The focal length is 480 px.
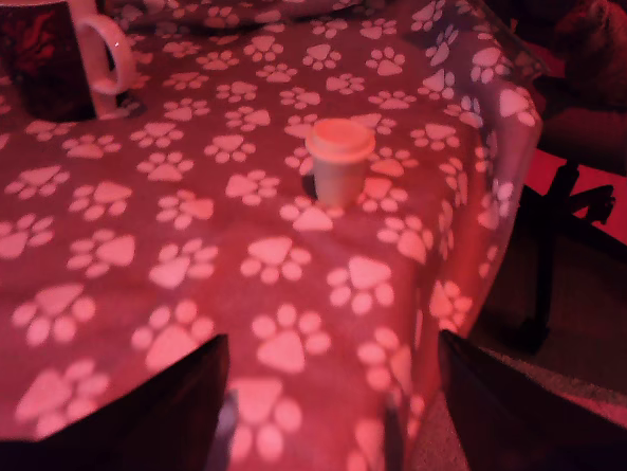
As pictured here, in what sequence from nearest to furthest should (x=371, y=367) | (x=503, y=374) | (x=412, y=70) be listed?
(x=503, y=374) < (x=371, y=367) < (x=412, y=70)

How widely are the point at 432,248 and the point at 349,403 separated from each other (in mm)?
107

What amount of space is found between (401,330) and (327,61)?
0.880ft

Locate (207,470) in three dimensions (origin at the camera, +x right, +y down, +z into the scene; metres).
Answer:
(-0.036, 0.081, 0.164)

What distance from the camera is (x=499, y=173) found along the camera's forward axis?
0.981 ft

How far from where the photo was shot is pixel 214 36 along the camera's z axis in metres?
0.444

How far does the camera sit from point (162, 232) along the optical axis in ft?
0.819

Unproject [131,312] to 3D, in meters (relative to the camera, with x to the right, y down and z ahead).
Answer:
(-0.080, 0.034, 0.211)

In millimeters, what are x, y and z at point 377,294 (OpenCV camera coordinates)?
(30, 28, 221)

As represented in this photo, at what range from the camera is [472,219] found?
0.306 metres

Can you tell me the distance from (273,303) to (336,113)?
0.180m

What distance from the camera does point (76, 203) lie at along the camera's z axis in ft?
0.870

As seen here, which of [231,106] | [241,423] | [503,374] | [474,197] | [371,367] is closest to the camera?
[503,374]

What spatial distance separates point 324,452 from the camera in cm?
16.9

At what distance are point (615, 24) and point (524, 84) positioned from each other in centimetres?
68.6

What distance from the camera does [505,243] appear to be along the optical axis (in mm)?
281

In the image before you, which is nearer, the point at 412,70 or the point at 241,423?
the point at 241,423

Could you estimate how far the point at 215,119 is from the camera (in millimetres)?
338

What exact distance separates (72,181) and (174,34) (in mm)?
230

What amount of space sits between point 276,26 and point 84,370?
34.1 centimetres

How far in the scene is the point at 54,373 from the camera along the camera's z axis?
188 mm

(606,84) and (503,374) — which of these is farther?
(606,84)

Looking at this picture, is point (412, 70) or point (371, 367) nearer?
point (371, 367)
